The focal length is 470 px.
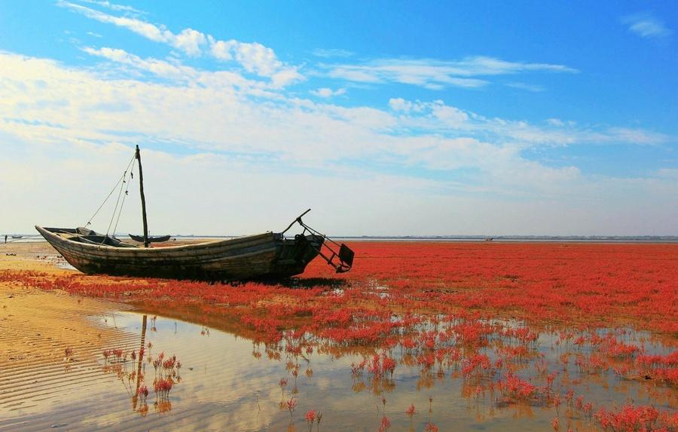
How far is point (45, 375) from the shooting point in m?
7.70

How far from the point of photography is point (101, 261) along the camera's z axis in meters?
24.8

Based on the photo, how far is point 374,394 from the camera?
24.1 feet

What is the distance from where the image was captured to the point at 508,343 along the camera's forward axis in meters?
11.0

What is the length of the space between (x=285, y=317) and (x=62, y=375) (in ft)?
22.5

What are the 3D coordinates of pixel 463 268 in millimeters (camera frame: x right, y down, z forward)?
(8577, 3628, 32500)

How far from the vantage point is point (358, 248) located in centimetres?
7394

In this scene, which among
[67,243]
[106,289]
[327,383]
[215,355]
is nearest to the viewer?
[327,383]

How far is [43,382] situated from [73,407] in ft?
4.68

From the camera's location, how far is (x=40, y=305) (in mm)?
14492

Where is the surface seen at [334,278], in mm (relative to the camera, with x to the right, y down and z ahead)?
(-226, 3406, 25734)

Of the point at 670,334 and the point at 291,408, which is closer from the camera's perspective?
the point at 291,408

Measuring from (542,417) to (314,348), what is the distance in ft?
16.3

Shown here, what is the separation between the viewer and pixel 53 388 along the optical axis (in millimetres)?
7090

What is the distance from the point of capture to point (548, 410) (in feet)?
22.2

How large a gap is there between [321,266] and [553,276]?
16.3 metres

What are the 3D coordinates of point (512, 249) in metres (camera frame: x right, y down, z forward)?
(24.37, 4.76, 66.31)

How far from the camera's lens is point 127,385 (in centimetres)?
736

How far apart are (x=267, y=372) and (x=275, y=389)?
0.93 m

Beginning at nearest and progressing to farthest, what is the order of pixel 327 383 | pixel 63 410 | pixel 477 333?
pixel 63 410 → pixel 327 383 → pixel 477 333

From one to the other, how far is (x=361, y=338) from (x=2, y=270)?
955 inches

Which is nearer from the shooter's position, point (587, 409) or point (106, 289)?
point (587, 409)

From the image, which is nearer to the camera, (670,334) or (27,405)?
(27,405)
